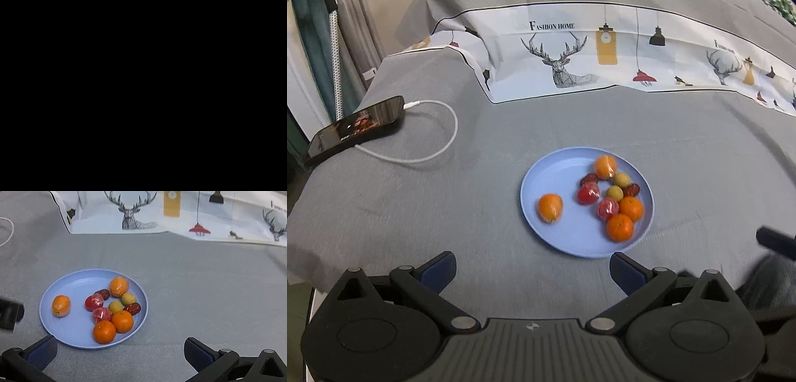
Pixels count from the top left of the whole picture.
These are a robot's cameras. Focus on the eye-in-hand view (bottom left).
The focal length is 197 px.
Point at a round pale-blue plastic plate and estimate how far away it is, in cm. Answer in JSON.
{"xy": [70, 289], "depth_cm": 38.9}
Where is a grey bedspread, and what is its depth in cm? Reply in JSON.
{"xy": [214, 299], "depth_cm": 38.4}
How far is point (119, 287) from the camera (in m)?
0.370
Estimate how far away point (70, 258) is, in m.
0.489
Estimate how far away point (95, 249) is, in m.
0.528
